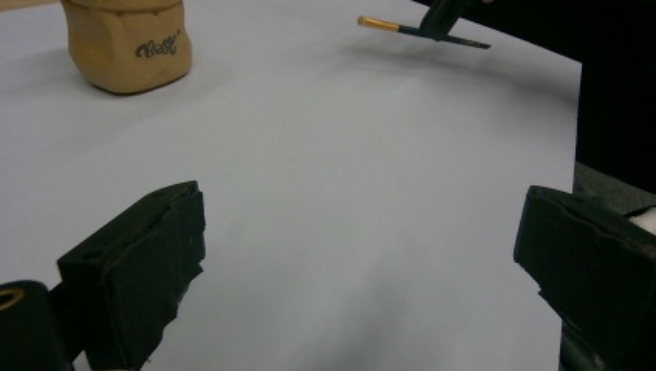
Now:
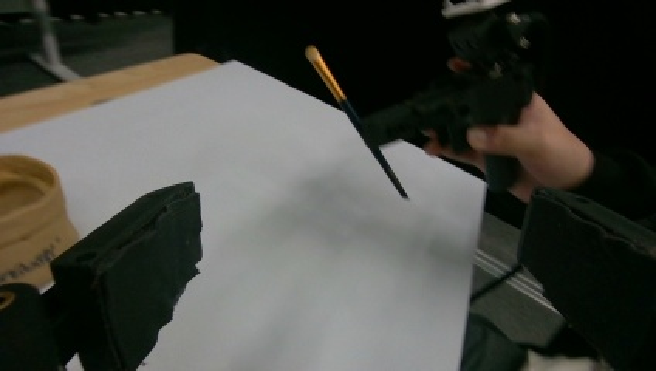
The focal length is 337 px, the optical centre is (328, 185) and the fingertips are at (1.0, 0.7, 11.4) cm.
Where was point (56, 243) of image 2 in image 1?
[177, 35]
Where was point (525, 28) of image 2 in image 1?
out of view
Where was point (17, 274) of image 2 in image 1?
[147, 52]
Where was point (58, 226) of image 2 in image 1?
[178, 20]
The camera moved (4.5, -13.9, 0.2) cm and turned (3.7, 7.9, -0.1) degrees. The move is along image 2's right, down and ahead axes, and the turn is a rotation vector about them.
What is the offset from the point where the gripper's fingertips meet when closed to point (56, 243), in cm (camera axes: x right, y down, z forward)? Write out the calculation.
Same point in image 1: (177, 35)
Lens distortion: small
With the camera's turn undone = (177, 35) rotated by (-3.7, -7.9, 0.1) degrees = (123, 50)
Disparity in y = 50 - 243 = -193 px
Pixels from centre = 50 - 185 = -135 px
Depth = (focal length * move down - pixels from centre * move ahead) / disparity = (337 * (-13.9) - (-135) * 0.2) / (-193) = (-4684.3 - (-27)) / (-193) = -4657.3 / (-193) = 24.1 cm
Right of the camera: about -19.7 cm
Down from the camera: about 4.2 cm
From the fingertips = (right, down, depth) - fingertips = (-19.7, 4.2, 24.1) - (1.0, 0.7, 11.4) = (-20.7, 3.5, 12.7) cm
Would closing now pinch that exact spot? no
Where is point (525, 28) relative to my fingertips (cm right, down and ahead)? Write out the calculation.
Same point in image 1: out of view, so can't triangulate
Estimated depth: about 24.0 cm
Right of the camera: about 14.2 cm
Down from the camera: about -11.4 cm
From the fingertips = (right, down, depth) - fingertips = (14.2, -11.4, 24.0) - (1.0, 0.7, 11.4) = (13.2, -12.1, 12.6) cm
Would closing now pinch that exact spot? no
